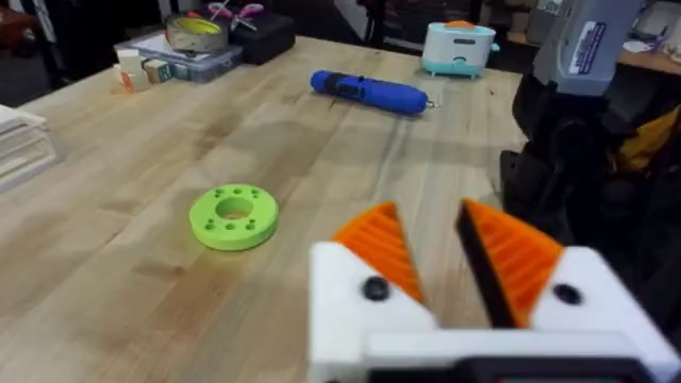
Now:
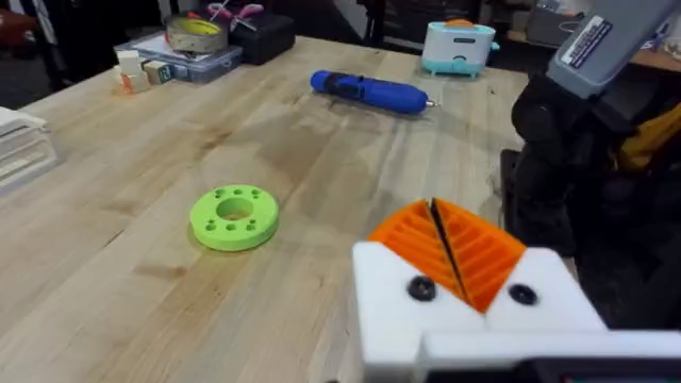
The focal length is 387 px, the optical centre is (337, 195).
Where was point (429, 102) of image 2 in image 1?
[429, 103]
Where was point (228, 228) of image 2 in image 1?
[227, 227]
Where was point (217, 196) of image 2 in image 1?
[217, 195]
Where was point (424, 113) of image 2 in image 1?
[423, 114]
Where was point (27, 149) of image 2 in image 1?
[26, 147]
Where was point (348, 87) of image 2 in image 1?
[348, 88]
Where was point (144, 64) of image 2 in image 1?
[144, 63]
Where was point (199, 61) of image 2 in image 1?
[199, 60]
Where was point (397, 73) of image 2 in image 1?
[397, 74]
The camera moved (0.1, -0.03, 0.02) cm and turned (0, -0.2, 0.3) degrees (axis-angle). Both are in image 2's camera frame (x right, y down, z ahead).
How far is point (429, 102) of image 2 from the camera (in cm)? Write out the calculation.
Same point in image 1: (429, 103)
Lens distortion: small
With the camera's turn undone = (429, 103) rotated by (0, 0.2, -0.3) degrees = (430, 102)
Disparity in x = 430 - 429 = 1 px, too small to triangulate
Depth by eye ~ 68.2 cm
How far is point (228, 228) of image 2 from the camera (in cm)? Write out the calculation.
Same point in image 1: (227, 227)
Lens distortion: small
With the camera's turn undone = (227, 227) rotated by (0, 0.2, -0.3) degrees = (229, 228)
Disparity in x = 229 - 228 = 1 px, too small to triangulate
Depth by eye ~ 38.2 cm
